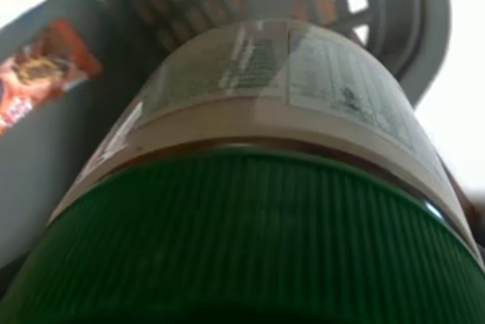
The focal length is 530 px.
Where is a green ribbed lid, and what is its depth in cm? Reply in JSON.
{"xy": [243, 262], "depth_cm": 5.6}
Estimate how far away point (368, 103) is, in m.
0.089
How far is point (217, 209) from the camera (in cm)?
6.3
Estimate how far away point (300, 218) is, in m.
0.061
